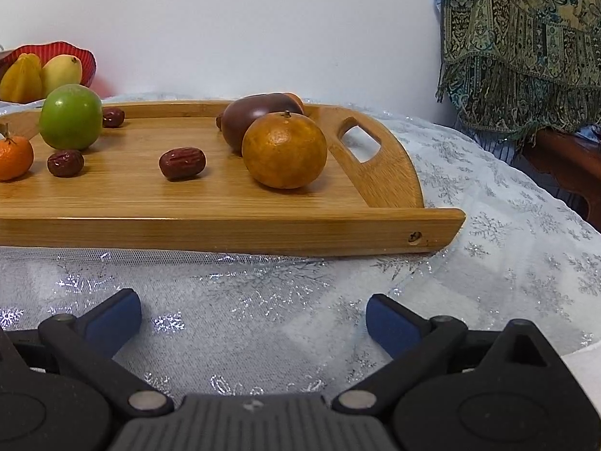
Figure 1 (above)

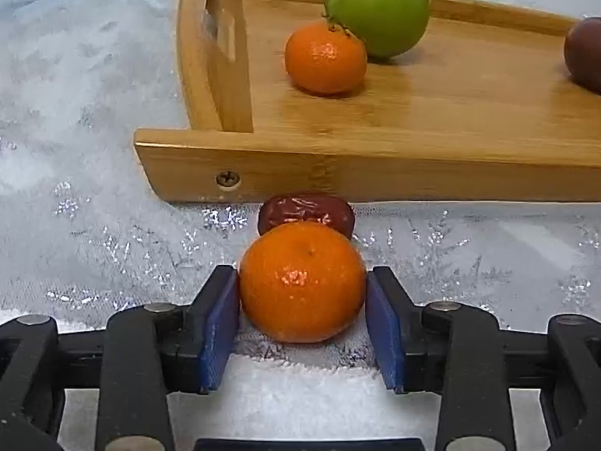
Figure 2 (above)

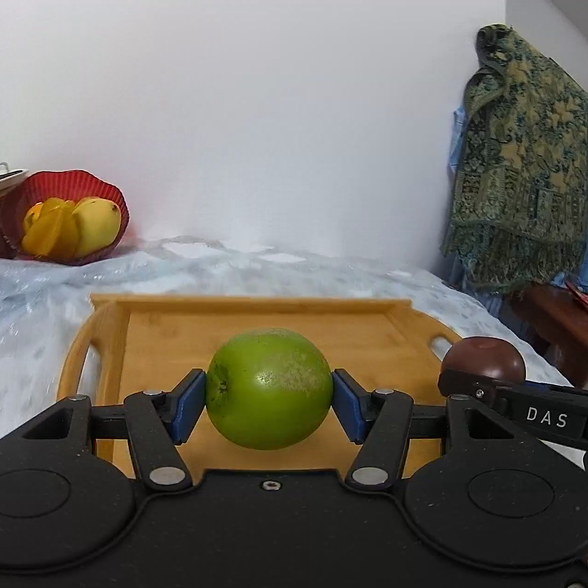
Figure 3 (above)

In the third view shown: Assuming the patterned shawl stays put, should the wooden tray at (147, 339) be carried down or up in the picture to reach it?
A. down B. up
B. up

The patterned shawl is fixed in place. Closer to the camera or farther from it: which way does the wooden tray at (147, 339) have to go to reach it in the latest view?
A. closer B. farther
B. farther

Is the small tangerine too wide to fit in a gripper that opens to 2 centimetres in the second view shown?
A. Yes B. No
A. Yes

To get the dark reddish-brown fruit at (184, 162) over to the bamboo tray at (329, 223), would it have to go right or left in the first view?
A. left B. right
B. right

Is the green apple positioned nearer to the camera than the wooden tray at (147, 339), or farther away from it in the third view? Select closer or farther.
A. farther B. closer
B. closer

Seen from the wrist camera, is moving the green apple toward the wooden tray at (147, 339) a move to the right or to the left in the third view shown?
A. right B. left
B. left

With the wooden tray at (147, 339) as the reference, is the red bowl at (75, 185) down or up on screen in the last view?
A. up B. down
A. up

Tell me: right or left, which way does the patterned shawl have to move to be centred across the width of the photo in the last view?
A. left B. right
A. left

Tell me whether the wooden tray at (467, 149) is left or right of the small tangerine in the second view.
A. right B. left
A. right

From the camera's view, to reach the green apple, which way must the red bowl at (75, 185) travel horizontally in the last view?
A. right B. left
A. right

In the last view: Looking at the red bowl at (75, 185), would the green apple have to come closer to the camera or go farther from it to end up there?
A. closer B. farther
B. farther

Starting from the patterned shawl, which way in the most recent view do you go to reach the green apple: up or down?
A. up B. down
B. down

